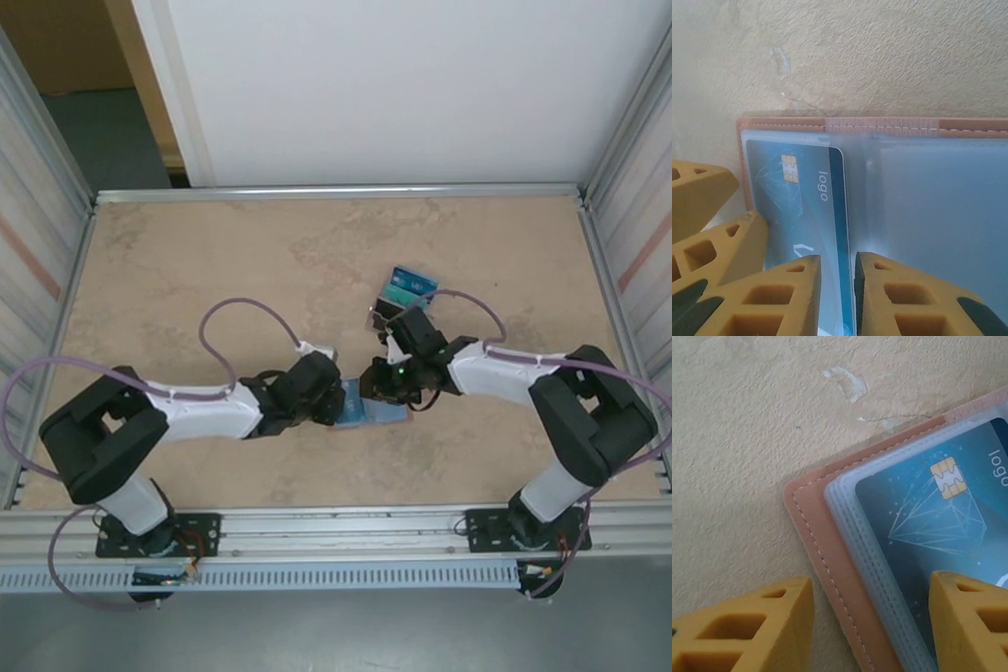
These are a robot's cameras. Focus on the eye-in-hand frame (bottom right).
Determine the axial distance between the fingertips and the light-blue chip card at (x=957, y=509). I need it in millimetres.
approximately 15 millimetres
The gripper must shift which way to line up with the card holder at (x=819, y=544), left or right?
left
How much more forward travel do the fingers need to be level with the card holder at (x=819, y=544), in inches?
approximately 0.4 inches
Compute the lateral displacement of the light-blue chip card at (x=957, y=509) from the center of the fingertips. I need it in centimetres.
2.6 centimetres right
